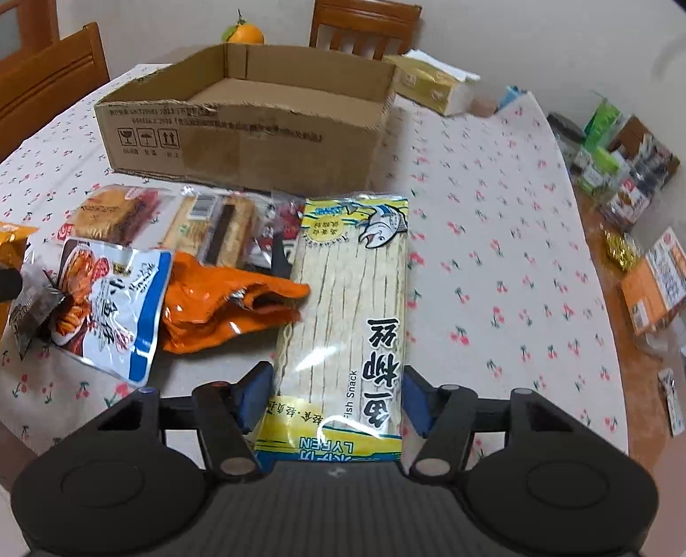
Query: Roughly how far is the spot at (83, 177) from the long fish snack pack at (348, 310) in the actual scene? (Unit: centimetres) Just the number.
Result: 31.0
Query: Roughly how far is the spot at (313, 364) from the spot at (542, 55) in the actual scene? (Unit: centimetres) Just the number.
Result: 141.3
Query: Roughly how far is the spot at (323, 525) from the spot at (230, 120) in the actual scene? (Unit: centimetres) Just the number.
Result: 23.7
